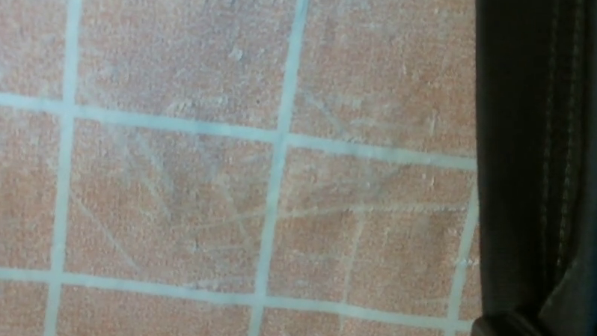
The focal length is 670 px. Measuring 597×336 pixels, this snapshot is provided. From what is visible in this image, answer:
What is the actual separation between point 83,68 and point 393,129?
7.0cm

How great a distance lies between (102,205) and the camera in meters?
0.152

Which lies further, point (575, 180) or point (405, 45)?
point (405, 45)

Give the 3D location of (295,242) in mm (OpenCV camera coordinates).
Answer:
(-1, 18, 159)

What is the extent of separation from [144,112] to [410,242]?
0.069m

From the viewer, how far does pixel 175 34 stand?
0.147 m

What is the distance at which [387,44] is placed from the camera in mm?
152

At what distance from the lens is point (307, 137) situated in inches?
6.08

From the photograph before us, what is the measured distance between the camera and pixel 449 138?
0.518ft

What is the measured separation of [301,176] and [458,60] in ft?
0.143

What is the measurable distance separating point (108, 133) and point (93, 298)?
0.129ft

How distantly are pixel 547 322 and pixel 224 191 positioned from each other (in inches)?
2.98

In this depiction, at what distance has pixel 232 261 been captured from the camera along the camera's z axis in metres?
0.158

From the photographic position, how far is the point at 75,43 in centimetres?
14.5

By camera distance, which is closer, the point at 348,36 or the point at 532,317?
the point at 532,317

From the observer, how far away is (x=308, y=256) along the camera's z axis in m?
0.160

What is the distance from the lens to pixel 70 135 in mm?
149

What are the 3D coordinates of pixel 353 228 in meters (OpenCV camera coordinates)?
(0.013, 0.014, 0.160)

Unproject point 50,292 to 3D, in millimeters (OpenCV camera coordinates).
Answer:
(-58, 29, 155)

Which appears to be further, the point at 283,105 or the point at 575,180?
the point at 283,105

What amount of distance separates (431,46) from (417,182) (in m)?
0.031
